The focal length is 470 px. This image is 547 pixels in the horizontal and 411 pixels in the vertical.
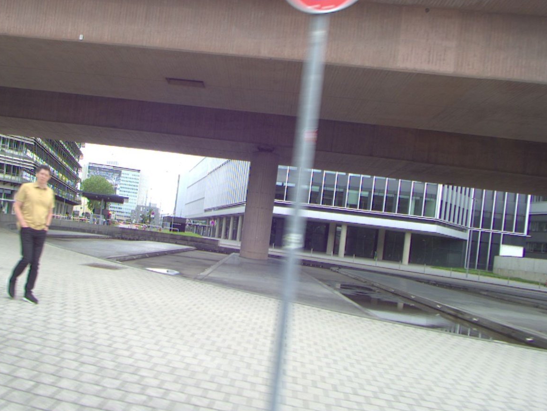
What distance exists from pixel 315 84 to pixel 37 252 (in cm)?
526

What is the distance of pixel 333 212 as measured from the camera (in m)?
63.8

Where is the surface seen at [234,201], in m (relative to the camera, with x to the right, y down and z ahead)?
(-6.82, -0.52, 79.23)

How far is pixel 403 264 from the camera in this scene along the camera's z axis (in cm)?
6382

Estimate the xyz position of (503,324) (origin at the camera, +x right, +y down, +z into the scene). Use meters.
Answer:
(5.68, 2.89, 12.34)

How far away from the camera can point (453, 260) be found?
234 ft

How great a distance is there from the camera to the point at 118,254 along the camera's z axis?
18.6 m

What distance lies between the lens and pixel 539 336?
10.9 meters

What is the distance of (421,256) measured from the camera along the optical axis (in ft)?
235

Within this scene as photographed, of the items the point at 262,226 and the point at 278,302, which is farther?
the point at 262,226

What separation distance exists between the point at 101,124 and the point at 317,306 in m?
27.3

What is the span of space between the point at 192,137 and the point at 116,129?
5.52m

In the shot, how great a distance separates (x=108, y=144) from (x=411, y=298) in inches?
1121

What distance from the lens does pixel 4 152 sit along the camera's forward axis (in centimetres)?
7337

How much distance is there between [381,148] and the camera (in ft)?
108

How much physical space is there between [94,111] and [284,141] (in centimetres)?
1376

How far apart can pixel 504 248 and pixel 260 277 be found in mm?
64867

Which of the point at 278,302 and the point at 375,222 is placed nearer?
the point at 278,302

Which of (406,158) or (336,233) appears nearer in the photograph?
(406,158)

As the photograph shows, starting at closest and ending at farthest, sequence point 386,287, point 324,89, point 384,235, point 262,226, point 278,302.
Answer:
point 324,89 < point 278,302 < point 386,287 < point 262,226 < point 384,235

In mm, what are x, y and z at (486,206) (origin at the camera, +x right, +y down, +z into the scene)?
(30548, 271, 72109)

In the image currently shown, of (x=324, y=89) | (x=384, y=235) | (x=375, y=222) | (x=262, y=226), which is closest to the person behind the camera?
(x=324, y=89)

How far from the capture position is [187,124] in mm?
32535
